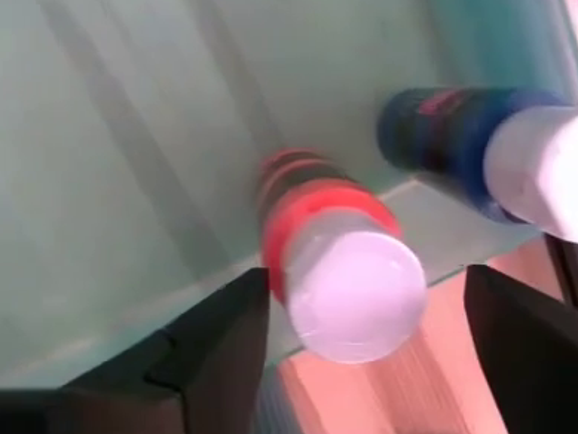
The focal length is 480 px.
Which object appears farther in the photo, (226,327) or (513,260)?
(513,260)

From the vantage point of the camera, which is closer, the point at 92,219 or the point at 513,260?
the point at 92,219

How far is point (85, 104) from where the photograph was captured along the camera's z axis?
171 mm

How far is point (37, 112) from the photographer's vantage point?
0.171m

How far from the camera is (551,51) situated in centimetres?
15.6

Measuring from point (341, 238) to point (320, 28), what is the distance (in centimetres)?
10.8

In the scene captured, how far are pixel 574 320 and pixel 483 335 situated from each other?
22mm

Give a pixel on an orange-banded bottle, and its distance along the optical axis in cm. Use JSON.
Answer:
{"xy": [336, 253], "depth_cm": 9.1}

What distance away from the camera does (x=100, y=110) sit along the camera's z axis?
0.172 meters

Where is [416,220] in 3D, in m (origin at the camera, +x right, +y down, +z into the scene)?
(0.053, 0.001, 0.194)

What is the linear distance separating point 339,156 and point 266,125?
3.1 centimetres

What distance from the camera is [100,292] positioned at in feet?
0.622

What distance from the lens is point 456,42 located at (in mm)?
177

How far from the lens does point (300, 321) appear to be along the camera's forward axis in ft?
0.304

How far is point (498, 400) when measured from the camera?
88 mm

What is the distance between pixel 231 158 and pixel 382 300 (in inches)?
4.09

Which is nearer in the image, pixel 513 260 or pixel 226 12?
pixel 226 12

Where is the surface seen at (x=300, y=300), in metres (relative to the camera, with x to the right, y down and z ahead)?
(0.002, 0.016, 0.092)
